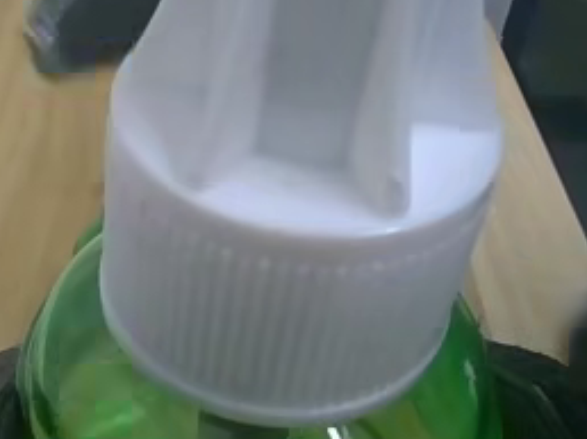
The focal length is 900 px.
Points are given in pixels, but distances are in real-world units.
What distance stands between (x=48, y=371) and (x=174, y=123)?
0.025 meters

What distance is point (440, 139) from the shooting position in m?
0.060

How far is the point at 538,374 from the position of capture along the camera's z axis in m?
0.078

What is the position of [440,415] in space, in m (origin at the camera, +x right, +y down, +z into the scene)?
(0.011, 0.015, 0.070)

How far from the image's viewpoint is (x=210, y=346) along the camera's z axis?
0.059m

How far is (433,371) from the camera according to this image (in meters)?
0.071

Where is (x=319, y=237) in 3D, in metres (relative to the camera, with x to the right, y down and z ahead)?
(0.001, 0.001, 0.055)

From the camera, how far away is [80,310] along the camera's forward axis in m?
0.069

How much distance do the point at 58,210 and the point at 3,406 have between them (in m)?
0.307

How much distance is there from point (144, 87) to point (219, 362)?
1.9 centimetres

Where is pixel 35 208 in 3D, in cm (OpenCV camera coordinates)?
(-10.8, -0.5, 36.7)

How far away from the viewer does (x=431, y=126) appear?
6.0 cm

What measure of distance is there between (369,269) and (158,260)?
14 millimetres

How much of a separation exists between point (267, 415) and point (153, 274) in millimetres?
12

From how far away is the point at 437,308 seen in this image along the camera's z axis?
63 millimetres

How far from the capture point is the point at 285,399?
61 millimetres

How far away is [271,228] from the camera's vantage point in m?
0.055
